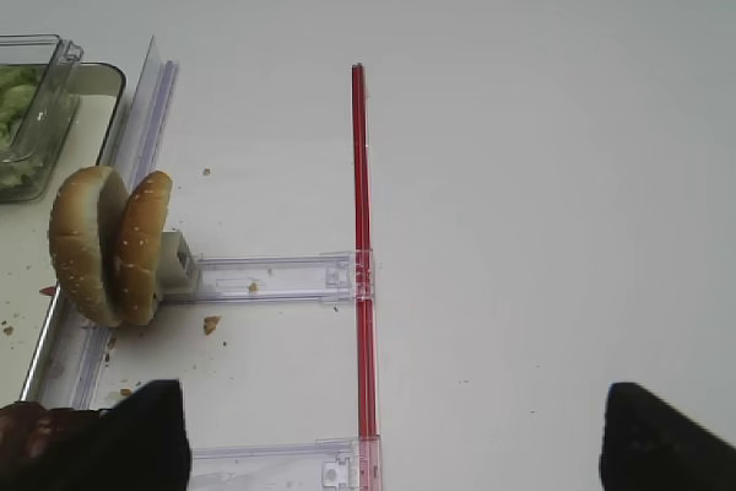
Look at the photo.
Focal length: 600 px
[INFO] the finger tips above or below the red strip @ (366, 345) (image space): below
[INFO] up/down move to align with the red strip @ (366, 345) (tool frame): 11.3 cm down
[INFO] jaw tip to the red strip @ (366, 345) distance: 25.9 cm
